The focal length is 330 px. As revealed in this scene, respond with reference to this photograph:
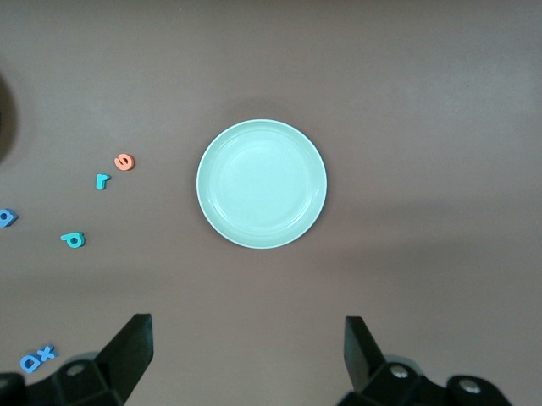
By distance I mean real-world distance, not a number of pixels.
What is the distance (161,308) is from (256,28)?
18.83 inches

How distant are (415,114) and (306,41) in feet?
0.67

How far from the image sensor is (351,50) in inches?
19.47

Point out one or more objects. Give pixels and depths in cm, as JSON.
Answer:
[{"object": "green plate", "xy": [261, 183], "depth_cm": 52.2}]

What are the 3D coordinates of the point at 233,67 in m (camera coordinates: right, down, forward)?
(-0.061, -0.209, 0.497)

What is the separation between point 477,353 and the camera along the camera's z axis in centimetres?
57.3

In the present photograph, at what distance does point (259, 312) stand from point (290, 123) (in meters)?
0.32

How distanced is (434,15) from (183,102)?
402mm

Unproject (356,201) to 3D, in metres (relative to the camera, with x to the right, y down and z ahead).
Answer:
(0.136, -0.004, 0.531)

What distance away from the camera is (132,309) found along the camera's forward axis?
0.56 metres

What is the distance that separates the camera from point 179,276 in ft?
1.80

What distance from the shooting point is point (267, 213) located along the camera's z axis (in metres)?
0.53

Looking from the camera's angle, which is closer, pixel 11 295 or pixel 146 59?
pixel 146 59

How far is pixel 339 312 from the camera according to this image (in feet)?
1.84

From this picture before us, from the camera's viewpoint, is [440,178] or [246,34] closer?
[246,34]

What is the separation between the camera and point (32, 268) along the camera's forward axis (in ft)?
1.79

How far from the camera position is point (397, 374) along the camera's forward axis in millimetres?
102
